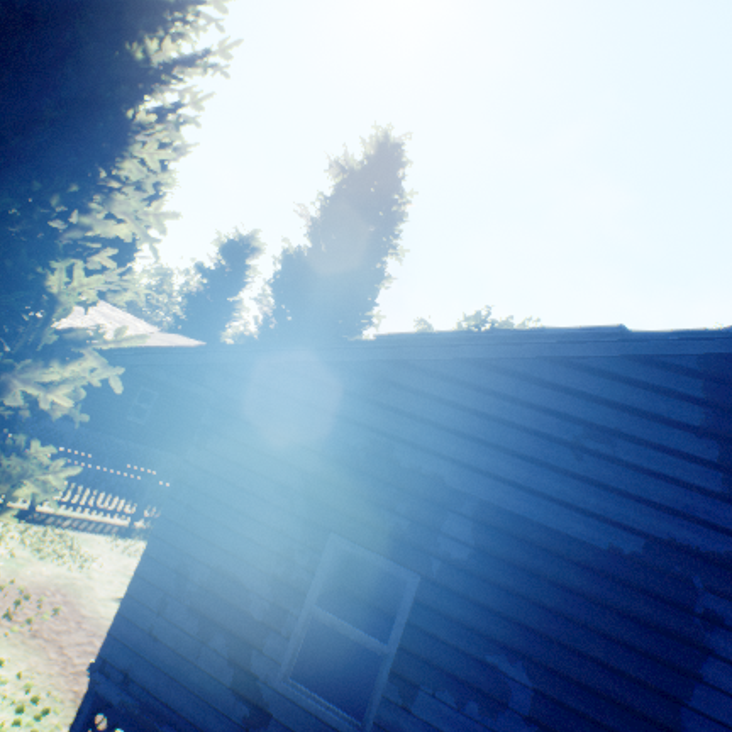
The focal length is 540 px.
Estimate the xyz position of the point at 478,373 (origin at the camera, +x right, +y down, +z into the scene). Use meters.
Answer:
(1.22, 0.05, 6.25)

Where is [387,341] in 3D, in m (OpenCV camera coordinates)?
(0.20, -0.29, 5.92)

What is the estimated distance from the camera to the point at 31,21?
591 cm

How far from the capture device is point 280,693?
19.4 ft

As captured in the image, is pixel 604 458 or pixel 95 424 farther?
pixel 95 424

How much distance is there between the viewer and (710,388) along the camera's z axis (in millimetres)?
5728

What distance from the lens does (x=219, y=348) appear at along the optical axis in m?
6.36

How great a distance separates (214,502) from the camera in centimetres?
656

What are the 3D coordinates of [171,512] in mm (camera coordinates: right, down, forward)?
(-2397, 1756, 6643)

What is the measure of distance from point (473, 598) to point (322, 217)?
104 ft

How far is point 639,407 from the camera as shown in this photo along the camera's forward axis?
19.1 feet

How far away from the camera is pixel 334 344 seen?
19.8ft

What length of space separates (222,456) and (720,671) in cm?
516

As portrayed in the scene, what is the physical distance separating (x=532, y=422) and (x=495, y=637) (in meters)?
2.09

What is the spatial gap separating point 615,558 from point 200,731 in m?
4.56

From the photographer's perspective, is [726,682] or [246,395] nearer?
[726,682]

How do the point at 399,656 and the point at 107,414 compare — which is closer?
the point at 399,656

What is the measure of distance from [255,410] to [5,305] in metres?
3.75

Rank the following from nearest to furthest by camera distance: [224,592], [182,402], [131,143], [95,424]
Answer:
[224,592], [131,143], [95,424], [182,402]

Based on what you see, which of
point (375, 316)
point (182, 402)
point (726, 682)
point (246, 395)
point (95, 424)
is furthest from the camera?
point (375, 316)

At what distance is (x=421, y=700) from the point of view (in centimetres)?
563

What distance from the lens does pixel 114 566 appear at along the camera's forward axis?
492 inches

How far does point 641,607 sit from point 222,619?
4.18 metres
